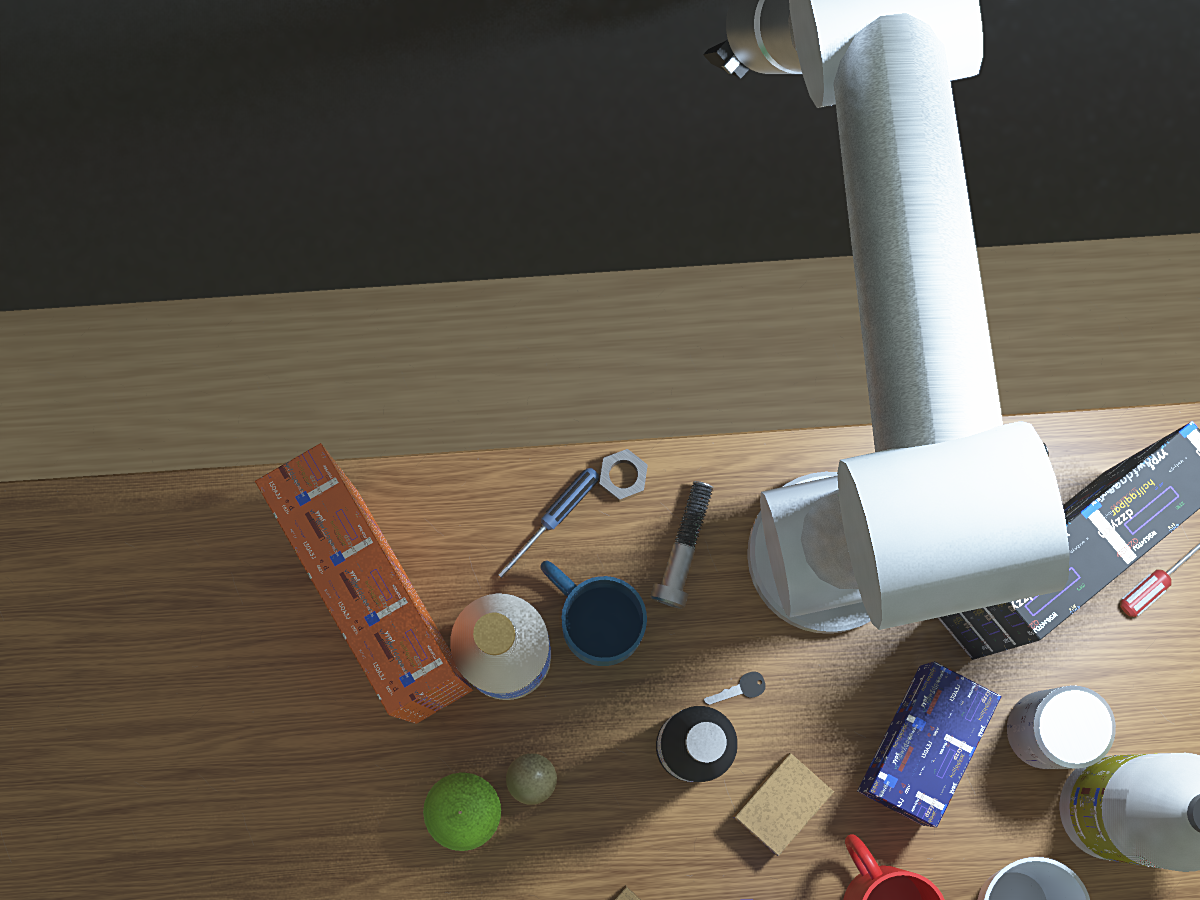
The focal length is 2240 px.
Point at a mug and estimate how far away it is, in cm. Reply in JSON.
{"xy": [599, 617], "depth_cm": 192.1}
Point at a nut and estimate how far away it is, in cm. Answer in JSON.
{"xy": [631, 461], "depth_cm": 192.4}
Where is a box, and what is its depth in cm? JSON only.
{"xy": [1097, 541], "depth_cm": 165.1}
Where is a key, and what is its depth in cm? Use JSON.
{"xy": [743, 687], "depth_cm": 191.4}
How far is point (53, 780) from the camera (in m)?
1.900
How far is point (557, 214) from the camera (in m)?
2.596
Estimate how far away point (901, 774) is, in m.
1.828
